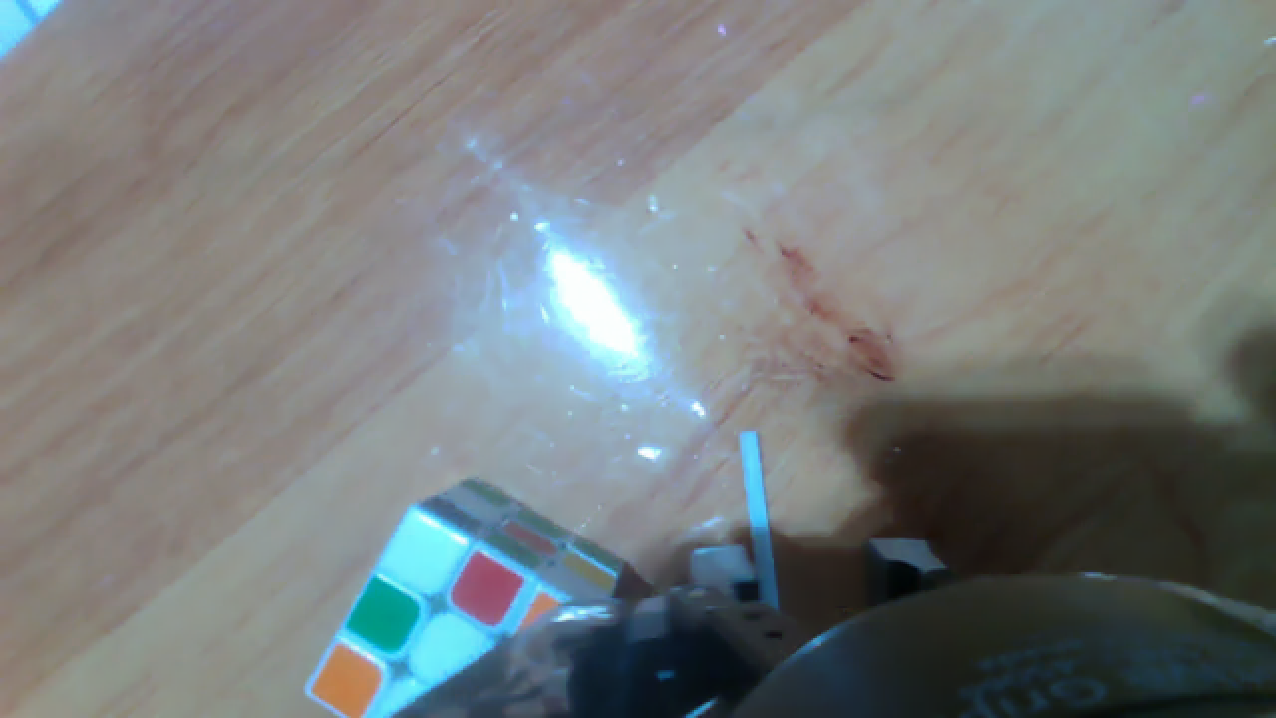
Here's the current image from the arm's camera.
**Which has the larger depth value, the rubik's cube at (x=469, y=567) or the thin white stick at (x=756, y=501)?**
The thin white stick

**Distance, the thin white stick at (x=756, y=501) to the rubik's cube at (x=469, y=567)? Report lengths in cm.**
10.4 cm

